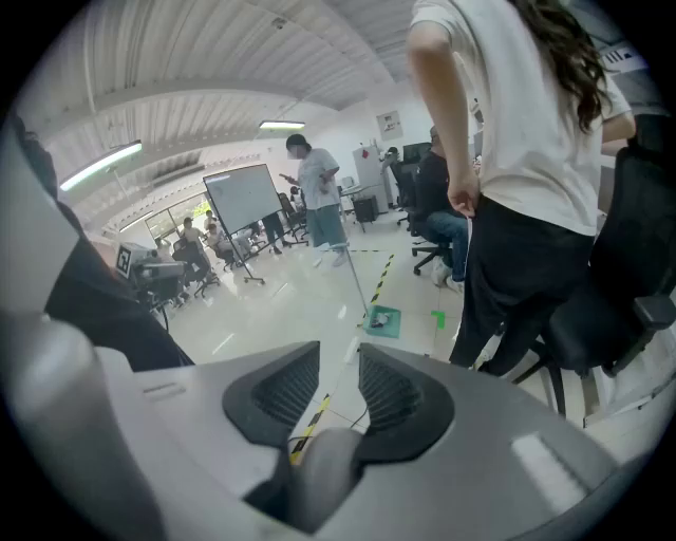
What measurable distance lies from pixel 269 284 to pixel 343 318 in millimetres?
1433

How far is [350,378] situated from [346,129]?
455.0 cm

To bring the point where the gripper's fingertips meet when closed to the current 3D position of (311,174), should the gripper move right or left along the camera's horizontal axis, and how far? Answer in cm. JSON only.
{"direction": "left", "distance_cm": 29.9}

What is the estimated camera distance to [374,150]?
279.6 cm

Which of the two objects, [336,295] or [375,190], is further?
[375,190]

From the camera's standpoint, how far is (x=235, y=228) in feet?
6.85

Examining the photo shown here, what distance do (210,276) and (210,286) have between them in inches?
10.11

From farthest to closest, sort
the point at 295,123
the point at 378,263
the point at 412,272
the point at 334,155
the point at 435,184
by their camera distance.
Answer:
the point at 334,155, the point at 295,123, the point at 378,263, the point at 412,272, the point at 435,184

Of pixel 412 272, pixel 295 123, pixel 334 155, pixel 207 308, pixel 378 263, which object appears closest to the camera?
pixel 412 272

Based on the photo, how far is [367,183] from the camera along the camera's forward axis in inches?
126.97

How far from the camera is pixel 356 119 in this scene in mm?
2857

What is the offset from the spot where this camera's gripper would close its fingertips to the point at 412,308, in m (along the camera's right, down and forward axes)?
(0.566, 0.257, 1.053)

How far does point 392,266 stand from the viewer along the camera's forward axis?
170.9 cm

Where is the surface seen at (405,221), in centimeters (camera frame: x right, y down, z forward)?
(118.9, -86.6, 276.0)

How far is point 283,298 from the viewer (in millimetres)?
1821

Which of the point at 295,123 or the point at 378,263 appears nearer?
the point at 378,263

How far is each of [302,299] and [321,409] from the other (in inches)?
43.92

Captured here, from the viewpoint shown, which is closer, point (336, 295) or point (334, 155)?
point (336, 295)

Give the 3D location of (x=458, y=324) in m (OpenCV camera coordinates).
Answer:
(0.794, 0.381, 0.893)

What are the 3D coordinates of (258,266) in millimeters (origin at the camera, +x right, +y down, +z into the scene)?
(-1707, -29, 3081)

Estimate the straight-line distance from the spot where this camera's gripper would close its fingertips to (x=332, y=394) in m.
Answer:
0.98

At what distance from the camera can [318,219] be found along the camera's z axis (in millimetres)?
1741

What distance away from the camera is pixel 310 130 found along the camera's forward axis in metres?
3.44

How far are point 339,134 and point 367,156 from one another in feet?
3.71

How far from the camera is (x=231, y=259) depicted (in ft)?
10.82

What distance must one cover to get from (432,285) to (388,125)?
346.7 centimetres

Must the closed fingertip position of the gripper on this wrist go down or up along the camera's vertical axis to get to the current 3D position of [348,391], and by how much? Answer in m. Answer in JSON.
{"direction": "down", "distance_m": 0.662}
